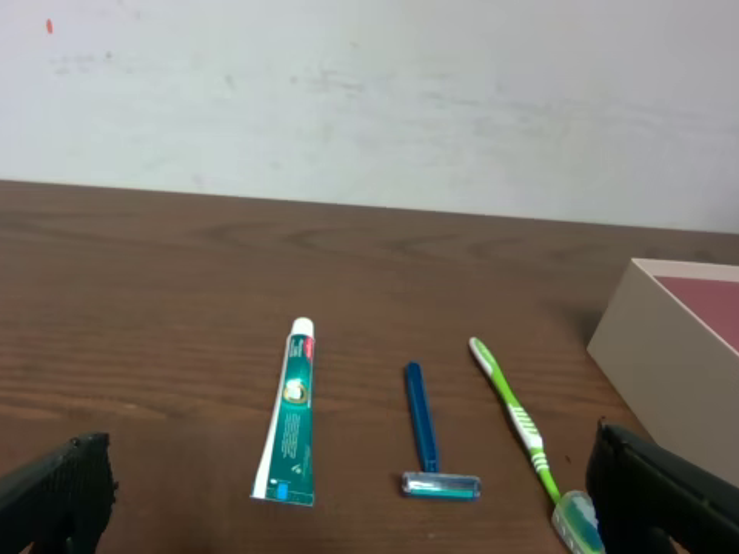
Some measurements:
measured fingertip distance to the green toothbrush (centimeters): 23.0
